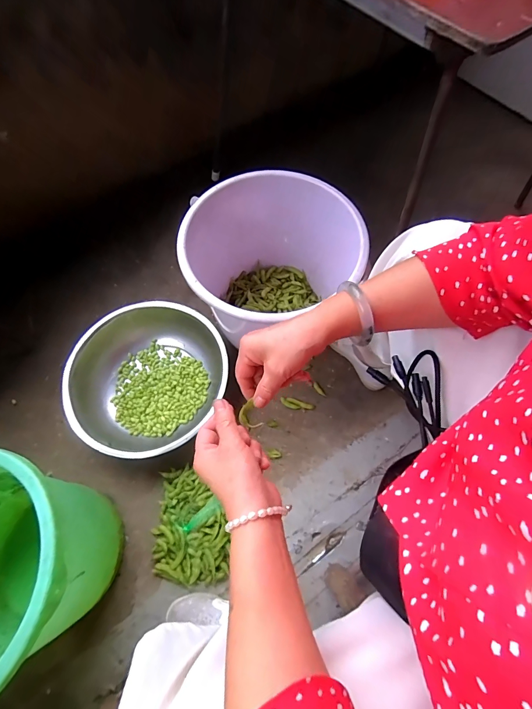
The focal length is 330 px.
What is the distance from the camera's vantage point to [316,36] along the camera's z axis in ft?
3.089

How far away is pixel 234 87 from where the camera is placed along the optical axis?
1061 millimetres

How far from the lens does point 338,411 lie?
2.626 feet

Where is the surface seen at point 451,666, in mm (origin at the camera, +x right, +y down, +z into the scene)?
(96, 162, 170)

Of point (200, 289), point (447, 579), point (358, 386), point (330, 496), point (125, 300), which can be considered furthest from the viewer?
point (125, 300)

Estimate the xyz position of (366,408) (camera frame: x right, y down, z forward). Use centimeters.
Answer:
(24.7, 13.2, 80.2)

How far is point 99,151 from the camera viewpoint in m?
0.934

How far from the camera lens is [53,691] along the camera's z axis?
58.7cm

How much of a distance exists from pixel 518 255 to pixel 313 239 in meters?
0.555

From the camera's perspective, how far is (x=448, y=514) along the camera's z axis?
220mm

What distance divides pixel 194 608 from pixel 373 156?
169.2 centimetres

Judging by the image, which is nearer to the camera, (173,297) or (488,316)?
(488,316)

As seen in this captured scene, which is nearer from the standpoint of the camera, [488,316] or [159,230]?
[488,316]

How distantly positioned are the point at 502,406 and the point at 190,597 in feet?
2.151

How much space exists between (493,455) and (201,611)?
0.599 m

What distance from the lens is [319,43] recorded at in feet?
3.146

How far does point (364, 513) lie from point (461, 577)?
561 mm

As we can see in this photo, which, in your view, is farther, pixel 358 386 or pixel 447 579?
pixel 358 386

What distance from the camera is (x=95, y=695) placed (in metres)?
0.589

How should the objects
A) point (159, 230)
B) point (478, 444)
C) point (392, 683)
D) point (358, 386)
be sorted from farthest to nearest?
1. point (159, 230)
2. point (358, 386)
3. point (392, 683)
4. point (478, 444)

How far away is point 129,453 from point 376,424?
1.839 feet

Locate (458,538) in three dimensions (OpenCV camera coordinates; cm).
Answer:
(11.9, 11.4, 20.3)

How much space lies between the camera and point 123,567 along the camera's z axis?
0.676m
